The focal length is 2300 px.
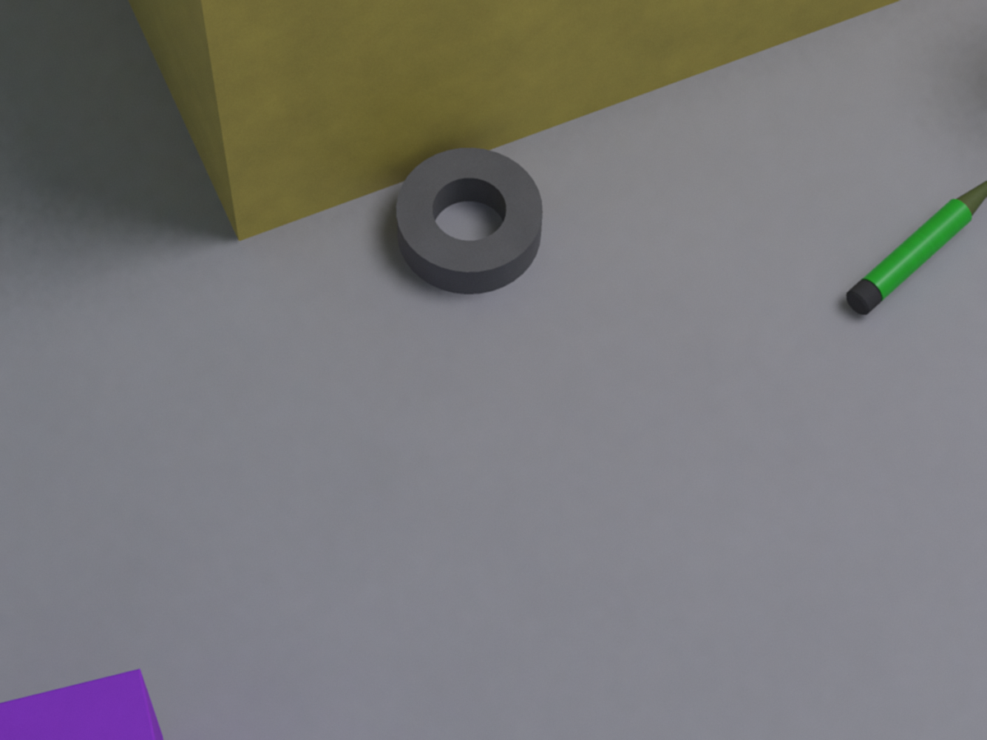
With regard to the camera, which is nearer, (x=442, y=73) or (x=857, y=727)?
(x=857, y=727)

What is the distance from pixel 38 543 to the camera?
0.935 m

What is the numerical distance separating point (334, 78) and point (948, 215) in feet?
0.908

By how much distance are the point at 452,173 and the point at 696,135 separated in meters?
0.116

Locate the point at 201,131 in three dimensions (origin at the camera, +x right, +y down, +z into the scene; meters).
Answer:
(-0.125, -0.102, 0.987)

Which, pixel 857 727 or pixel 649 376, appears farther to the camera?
pixel 649 376

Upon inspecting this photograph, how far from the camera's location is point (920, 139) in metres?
1.035

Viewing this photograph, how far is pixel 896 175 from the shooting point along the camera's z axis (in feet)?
3.365

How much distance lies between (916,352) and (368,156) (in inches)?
9.83

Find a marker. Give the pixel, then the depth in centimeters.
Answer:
(915, 251), 99.2 centimeters

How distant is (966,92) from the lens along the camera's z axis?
41.24 inches

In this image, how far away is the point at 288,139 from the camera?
3.129 feet

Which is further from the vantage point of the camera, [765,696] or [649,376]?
[649,376]

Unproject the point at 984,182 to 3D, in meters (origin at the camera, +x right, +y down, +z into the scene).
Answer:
(0.217, -0.083, 1.015)

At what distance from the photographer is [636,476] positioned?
0.953m

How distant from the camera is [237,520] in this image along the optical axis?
3.087ft

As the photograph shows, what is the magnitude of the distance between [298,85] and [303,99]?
1.1 cm

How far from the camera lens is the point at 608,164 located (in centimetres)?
102.6
